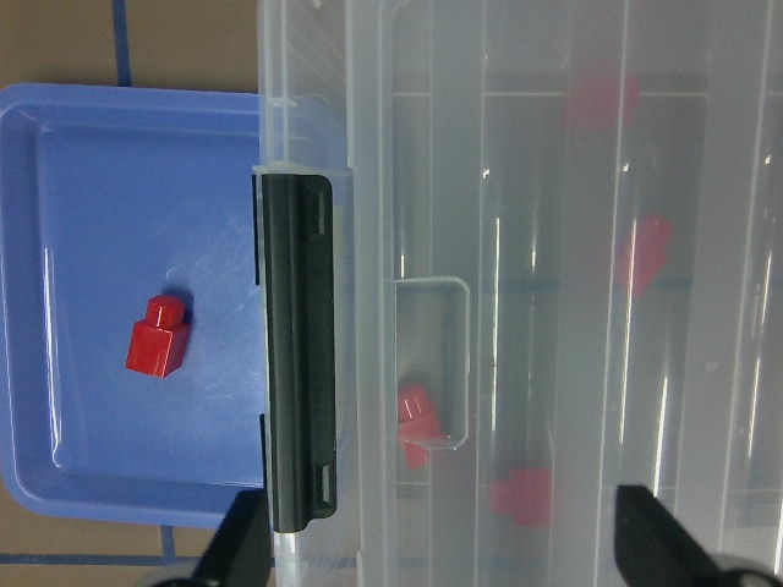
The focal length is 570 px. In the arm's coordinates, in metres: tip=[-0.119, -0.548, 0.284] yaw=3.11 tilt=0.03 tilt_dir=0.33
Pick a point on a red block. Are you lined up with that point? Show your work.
Red block: pixel (159, 336)
Where the gripper would land: (423, 325)
Offset right in the image: about -0.196 m
Offset up in the image: about -0.001 m
Image right, in the arm's axes = (cos(yaw), sin(yaw)) = (cos(3.11), sin(3.11)) = (-1.000, 0.032)
Image up, in the arm's axes = (-sin(yaw), cos(yaw)) = (-0.032, -1.000)
Move = offset right * image right + offset up * image up = -0.196 * (-1.000, 0.032) + (-0.001) * (-0.032, -1.000) = (0.196, -0.005) m
Goal = tip + move = (-0.119, -0.548) + (0.196, -0.005) = (0.077, -0.553) m
Length of the move = sqrt(0.196^2 + (-0.005)^2) = 0.196 m
Lined up (within 0.02 m)? 0.196 >= 0.02, so no
